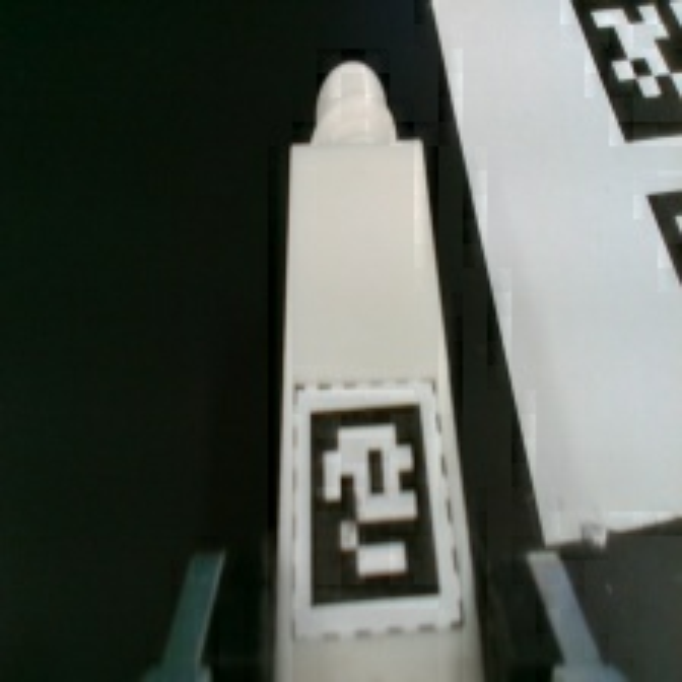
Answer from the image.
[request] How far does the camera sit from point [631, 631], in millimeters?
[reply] Close to 101 mm.
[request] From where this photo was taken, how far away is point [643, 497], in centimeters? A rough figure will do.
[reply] Close to 11 cm.
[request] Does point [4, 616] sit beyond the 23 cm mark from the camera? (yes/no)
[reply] No
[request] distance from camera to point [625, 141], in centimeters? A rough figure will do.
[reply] It's roughly 15 cm from the lens.
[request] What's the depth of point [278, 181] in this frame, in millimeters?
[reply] It's about 155 mm away.
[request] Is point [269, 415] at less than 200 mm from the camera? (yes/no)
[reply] Yes
